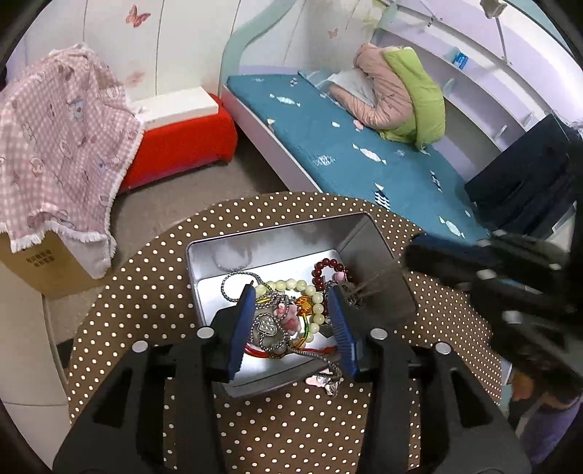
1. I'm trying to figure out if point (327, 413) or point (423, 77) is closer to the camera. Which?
point (327, 413)
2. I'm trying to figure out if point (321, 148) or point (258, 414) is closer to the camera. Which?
point (258, 414)
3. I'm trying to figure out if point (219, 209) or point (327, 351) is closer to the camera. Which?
point (327, 351)
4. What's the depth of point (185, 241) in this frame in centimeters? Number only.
19.3
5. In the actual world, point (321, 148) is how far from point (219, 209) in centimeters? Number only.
71.3
